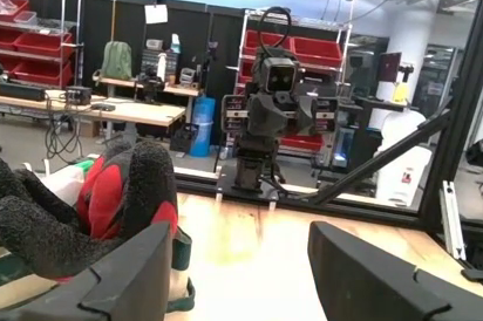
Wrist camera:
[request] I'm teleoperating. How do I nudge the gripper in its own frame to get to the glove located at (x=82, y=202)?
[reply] 10.2 centimetres to the left / 5.6 centimetres down / 15.5 centimetres forward
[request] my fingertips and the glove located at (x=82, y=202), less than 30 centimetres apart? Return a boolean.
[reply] True
